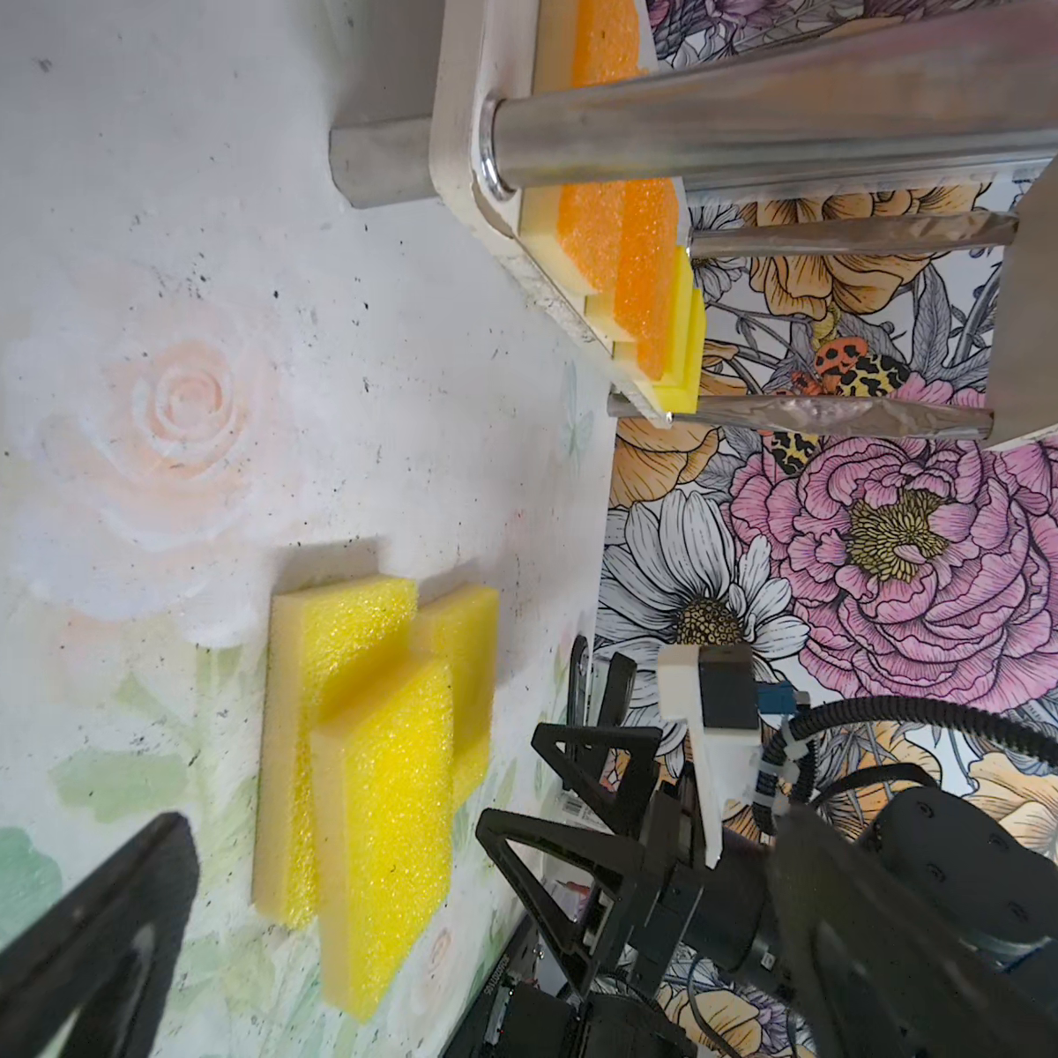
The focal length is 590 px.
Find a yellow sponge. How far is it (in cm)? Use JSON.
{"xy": [383, 747], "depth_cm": 21.6}
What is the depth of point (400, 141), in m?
0.208
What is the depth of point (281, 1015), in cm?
24.8
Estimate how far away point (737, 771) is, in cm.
27.8
